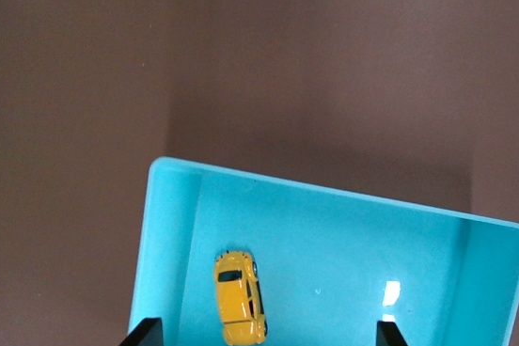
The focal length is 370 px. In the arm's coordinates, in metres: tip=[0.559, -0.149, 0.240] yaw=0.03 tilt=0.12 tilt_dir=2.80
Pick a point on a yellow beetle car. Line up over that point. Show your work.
Yellow beetle car: at (236, 281)
Where the gripper would land: (309, 234)
Error right in the image ≈ -0.074 m
Error up in the image ≈ -0.045 m
Image right, in the arm's axes = (cos(yaw), sin(yaw)) = (cos(0.03), sin(0.03)) = (1.000, 0.030)
Image up, in the arm's axes = (-sin(yaw), cos(yaw)) = (-0.030, 1.000)
Move = error right · image right + error up · image up = -0.074 · (1.000, 0.030) + (-0.045) · (-0.030, 1.000) = (-0.073, -0.047) m
Goal = tip + move = (0.559, -0.149) + (-0.073, -0.047) = (0.486, -0.196) m
Length of the move = √((-0.073)² + (-0.047)²) = 0.087 m
Lined up before moving (within 0.02 m)? 0.087 ≥ 0.02, so no
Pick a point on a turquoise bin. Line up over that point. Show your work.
Turquoise bin: at (347, 260)
Where the gripper would land: (309, 234)
Error right in the image ≈ 0.042 m
Error up in the image ≈ -0.030 m
Image right, in the arm's axes = (cos(yaw), sin(yaw)) = (cos(0.03), sin(0.03)) = (1.000, 0.030)
Image up, in the arm's axes = (-sin(yaw), cos(yaw)) = (-0.030, 1.000)
Move = error right · image right + error up · image up = 0.042 · (1.000, 0.030) + (-0.030) · (-0.030, 1.000) = (0.043, -0.029) m
Goal = tip + move = (0.559, -0.149) + (0.043, -0.029) = (0.602, -0.178) m
Length of the move = √(0.043² + (-0.029)²) = 0.052 m
Lined up before moving (within 0.02 m)? 0.052 ≥ 0.02, so no
